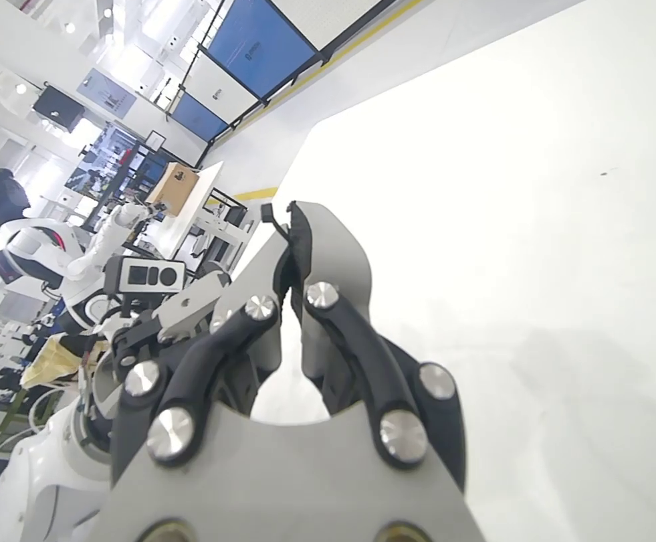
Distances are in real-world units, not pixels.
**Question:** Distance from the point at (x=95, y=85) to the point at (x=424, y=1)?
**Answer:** 440.3 centimetres

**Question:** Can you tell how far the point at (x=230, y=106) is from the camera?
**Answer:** 398.6 centimetres

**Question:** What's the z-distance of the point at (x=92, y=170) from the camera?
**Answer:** 387.5 centimetres

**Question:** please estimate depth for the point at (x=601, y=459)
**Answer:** 19.4 centimetres

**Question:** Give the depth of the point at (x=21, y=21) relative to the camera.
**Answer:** 274.2 centimetres

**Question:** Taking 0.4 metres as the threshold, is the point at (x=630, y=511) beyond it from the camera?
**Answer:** no

